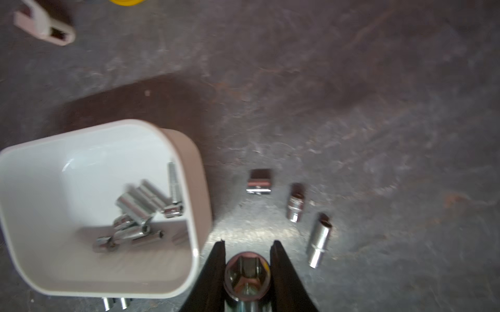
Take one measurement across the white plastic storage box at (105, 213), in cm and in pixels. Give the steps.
Real size ≈ 17.1 cm
Opposite edges: (105, 124), (105, 296)
Apparent size = 296 - 124 = 172 px
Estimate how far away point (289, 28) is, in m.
0.180
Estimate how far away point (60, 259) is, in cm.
23.2
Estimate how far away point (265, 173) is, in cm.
20.4
